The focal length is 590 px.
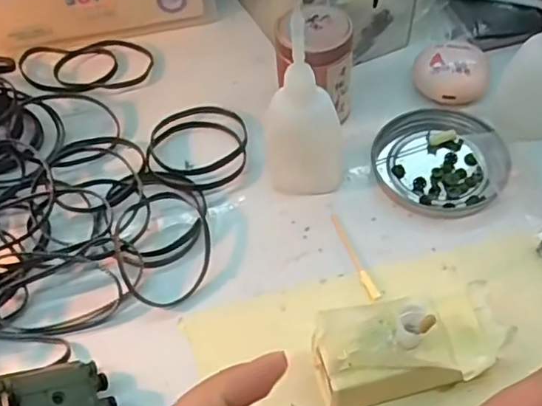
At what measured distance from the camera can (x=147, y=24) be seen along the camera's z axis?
44.8cm

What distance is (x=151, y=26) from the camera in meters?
0.449

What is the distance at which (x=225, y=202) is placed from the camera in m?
0.351

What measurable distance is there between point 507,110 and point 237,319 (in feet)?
0.670

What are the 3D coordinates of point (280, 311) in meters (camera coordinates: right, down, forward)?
(0.005, 0.056, 0.302)

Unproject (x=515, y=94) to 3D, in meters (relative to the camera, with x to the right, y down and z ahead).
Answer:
(0.145, -0.064, 0.347)

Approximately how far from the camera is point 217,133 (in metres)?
0.381

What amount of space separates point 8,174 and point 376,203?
0.227 metres

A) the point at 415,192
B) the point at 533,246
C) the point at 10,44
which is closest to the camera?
the point at 533,246

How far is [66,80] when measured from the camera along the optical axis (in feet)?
1.406

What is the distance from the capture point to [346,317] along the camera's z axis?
0.844ft

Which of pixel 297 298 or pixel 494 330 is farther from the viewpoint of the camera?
pixel 297 298

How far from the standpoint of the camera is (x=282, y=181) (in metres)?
0.341

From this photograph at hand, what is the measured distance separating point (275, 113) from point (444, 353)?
14.8cm

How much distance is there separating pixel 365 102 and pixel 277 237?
0.120 m

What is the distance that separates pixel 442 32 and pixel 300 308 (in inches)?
9.49

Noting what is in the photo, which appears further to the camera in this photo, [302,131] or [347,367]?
[302,131]

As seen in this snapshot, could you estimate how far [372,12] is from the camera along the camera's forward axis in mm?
394

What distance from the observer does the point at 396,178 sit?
0.351 meters

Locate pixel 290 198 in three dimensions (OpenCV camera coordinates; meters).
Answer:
(0.012, -0.002, 0.346)

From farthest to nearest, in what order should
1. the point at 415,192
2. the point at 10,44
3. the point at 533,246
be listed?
the point at 10,44 → the point at 415,192 → the point at 533,246

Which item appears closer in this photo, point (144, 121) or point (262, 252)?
point (262, 252)

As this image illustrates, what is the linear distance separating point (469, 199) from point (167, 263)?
0.175 metres
